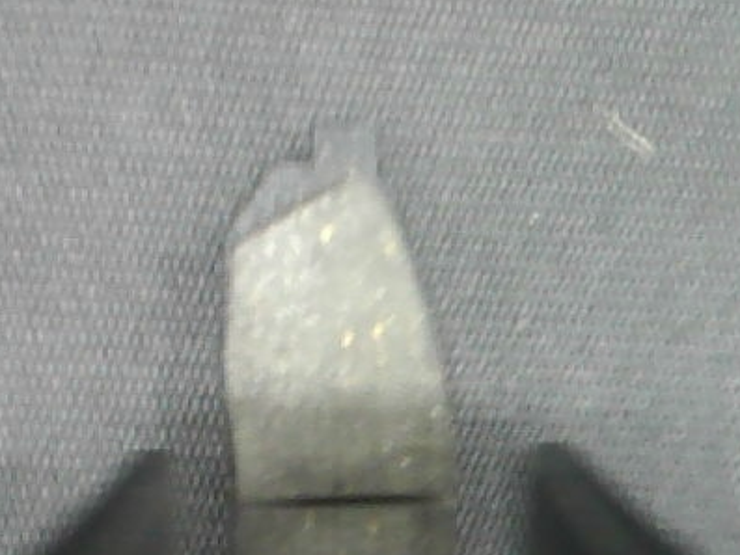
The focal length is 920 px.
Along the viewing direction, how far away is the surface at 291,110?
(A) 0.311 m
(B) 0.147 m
(B)
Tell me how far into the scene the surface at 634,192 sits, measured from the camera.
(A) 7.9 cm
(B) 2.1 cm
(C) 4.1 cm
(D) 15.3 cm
(D)
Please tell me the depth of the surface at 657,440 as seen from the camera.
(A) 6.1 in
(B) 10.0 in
(A)
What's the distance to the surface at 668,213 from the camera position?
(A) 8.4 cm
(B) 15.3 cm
(B)
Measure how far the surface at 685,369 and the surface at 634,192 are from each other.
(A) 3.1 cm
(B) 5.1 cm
(A)
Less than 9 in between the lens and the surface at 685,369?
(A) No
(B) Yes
(B)
